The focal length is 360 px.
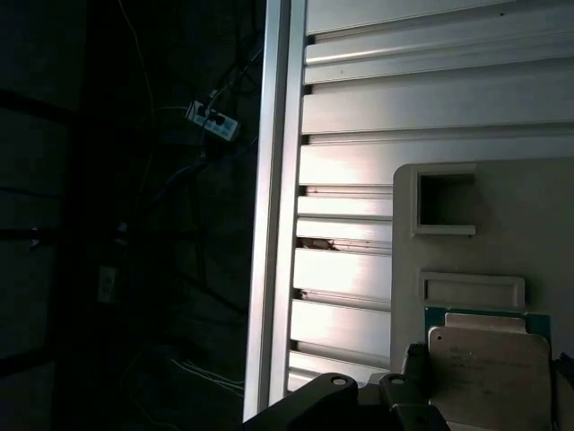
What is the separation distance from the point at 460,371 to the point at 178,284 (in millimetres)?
1212

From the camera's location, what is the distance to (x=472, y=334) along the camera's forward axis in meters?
0.126

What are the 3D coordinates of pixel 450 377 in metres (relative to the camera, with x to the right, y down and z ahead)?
(0.057, 0.055, 0.123)

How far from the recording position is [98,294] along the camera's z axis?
1.377 meters

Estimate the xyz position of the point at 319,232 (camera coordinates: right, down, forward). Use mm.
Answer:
(24, 8, 259)

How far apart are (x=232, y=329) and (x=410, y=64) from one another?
1.076 metres

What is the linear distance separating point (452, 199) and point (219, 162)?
1.099m

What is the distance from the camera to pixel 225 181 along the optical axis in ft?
3.932

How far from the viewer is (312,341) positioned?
0.254 metres

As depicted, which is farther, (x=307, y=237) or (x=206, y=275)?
(x=206, y=275)

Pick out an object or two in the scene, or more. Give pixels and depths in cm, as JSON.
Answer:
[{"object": "grey holder plate", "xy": [529, 225], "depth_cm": 15.3}, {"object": "cpu", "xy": [489, 372], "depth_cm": 11.9}]

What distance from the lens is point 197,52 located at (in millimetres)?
1245

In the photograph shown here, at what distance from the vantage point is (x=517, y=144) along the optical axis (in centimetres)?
23.2

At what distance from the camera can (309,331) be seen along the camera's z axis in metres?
0.255

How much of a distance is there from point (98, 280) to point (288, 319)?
1348 mm

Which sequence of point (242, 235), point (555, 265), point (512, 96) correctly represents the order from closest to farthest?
1. point (555, 265)
2. point (512, 96)
3. point (242, 235)

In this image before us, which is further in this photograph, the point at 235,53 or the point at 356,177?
the point at 235,53

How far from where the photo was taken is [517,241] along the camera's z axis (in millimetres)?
154
